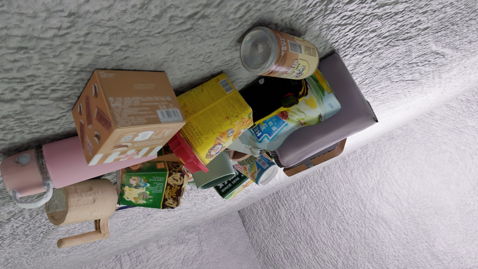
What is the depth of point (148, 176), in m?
0.54
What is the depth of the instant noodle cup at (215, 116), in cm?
51.7
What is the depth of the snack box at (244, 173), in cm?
101.6
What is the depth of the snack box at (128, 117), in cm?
42.2
